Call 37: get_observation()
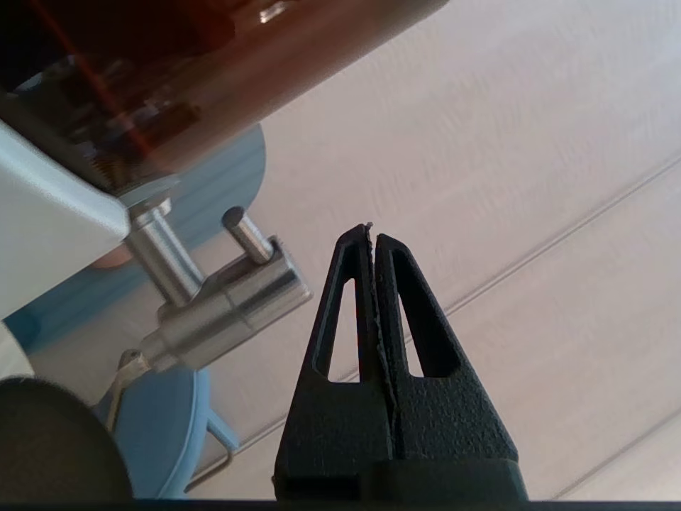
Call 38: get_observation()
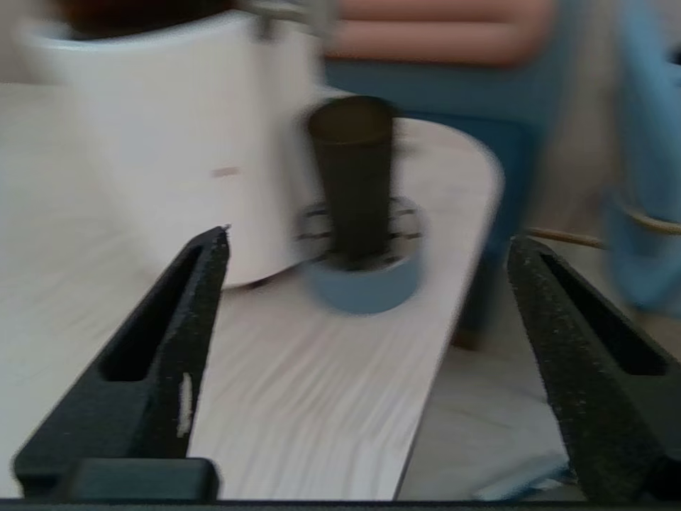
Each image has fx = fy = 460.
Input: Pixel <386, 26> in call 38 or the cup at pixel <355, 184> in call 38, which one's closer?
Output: the cup at pixel <355, 184> in call 38
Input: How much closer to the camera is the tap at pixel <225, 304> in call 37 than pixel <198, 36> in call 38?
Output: 14.0 centimetres
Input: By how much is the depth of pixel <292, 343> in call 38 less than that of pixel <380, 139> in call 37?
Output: 54.2 centimetres
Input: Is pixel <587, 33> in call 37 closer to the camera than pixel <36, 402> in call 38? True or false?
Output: false
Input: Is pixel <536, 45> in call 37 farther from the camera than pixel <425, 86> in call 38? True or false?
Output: false
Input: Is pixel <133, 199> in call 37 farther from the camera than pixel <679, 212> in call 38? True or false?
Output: false
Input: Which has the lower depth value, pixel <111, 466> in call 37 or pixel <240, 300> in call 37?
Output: pixel <240, 300> in call 37
